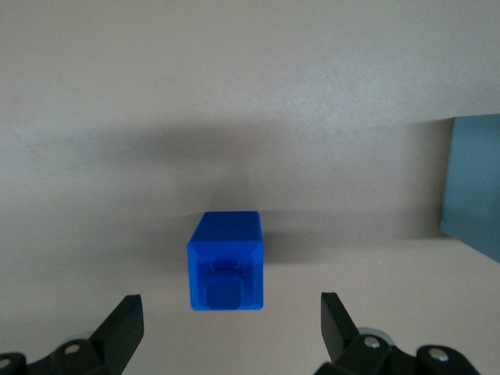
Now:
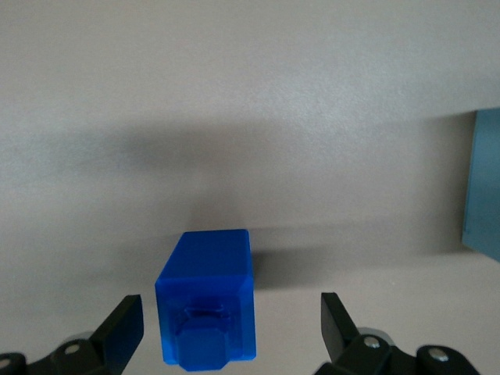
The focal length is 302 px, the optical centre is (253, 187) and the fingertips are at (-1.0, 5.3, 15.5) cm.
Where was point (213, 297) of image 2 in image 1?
[232, 257]
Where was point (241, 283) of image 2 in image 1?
[254, 248]
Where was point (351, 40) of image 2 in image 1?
[350, 56]
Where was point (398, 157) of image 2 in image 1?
[387, 155]
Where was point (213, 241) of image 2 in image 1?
[230, 219]
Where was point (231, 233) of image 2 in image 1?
[245, 213]
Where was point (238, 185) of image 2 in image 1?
[252, 174]
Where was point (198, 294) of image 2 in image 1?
[220, 254]
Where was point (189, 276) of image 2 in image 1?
[213, 241]
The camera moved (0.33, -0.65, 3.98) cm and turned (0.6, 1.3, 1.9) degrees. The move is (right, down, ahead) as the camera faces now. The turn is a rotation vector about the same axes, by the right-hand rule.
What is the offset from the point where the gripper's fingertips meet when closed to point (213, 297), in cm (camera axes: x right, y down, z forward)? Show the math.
Match in image 1: (232, 257)
Lens distortion: small
Without the rotation = (232, 257) rotated by (-0.6, -1.3, -1.9) degrees = (227, 261)
Disparity in y = 261 - 297 = -36 px
Pixels from centre = 261 - 187 = 74 px
Depth = (focal length * move down - pixels from centre * move ahead) / disparity = (302 * (-0.65) - 74 * 3.98) / (-36) = (-196.3 - 294.52) / (-36) = -490.82 / (-36) = 13.6 cm
Right of the camera = (x - centre x) * depth / focal length = (213 - 253) * 13.6 / 302 = -1.8 cm
Down from the camera = (y - centre y) * depth / focal length = (297 - 187) * 13.6 / 302 = 5.0 cm
From the fingertips = (right, down, depth) - fingertips = (-1.8, 5.0, 13.6) - (-1.0, 5.3, 15.5) = (-0.8, -0.3, -1.9) cm
Between the fingers? yes
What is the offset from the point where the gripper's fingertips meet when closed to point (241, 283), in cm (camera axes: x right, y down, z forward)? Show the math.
Match in image 1: (254, 248)
Lens distortion: small
Without the rotation = (254, 248) rotated by (-0.6, -1.3, -1.9) degrees = (249, 251)
Disparity in y = 251 - 283 = -32 px
Pixels from centre = 251 - 187 = 64 px
Depth = (focal length * move down - pixels from centre * move ahead) / disparity = (302 * (-0.65) - 64 * 3.98) / (-32) = (-196.3 - 254.72) / (-32) = -451.02 / (-32) = 14.1 cm
Right of the camera = (x - centre x) * depth / focal length = (241 - 253) * 14.1 / 302 = -0.6 cm
Down from the camera = (y - centre y) * depth / focal length = (283 - 187) * 14.1 / 302 = 4.5 cm
From the fingertips = (right, down, depth) - fingertips = (-0.6, 4.5, 14.1) - (-1.0, 5.3, 15.5) = (0.4, -0.8, -1.4) cm
Between the fingers? yes
